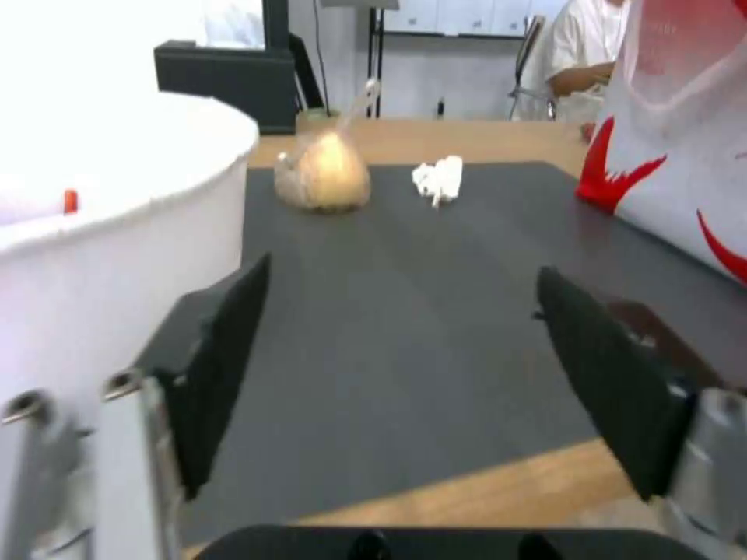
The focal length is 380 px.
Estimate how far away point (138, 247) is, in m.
0.163
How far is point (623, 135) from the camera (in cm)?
41.1
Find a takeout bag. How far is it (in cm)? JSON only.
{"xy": [665, 168], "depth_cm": 36.8}
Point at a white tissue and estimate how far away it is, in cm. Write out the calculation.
Pixel: (440, 181)
Edges: (417, 188), (461, 176)
Size in the image = sqrt((461 - 417)^2 + (188 - 176)^2) = 46 px
Physical size ≈ 5.4 cm
Depth = focal length * physical size / size in the image = 380 * 5.4 / 46 = 44.6 cm
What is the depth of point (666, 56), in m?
0.334
